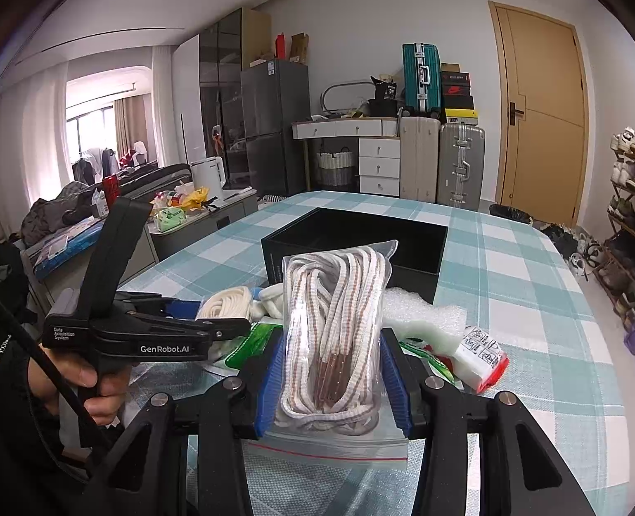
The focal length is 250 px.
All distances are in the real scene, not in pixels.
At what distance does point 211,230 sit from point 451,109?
1.80 m

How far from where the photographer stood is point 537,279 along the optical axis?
271 mm

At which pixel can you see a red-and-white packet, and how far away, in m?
(484, 359), 0.153 m

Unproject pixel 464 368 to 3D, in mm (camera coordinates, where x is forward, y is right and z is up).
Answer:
(155, 110, -83)

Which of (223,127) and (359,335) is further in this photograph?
(223,127)

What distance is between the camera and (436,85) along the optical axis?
1.41m

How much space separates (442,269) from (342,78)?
2.45 m

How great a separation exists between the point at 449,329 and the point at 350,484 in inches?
4.96

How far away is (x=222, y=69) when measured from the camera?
2153mm

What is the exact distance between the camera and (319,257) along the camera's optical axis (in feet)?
0.46

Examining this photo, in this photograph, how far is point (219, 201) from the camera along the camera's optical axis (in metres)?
1.12

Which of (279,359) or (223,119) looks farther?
(223,119)

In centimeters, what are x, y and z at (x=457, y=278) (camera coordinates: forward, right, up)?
(29.7, 18.3, -2.5)

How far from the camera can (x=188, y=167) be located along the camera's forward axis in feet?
5.99

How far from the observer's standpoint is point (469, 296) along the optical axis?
26.1cm

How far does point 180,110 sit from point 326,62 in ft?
6.78

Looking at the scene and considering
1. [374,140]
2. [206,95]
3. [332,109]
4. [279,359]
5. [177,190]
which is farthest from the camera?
[206,95]

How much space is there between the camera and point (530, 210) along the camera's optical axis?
169.5 cm
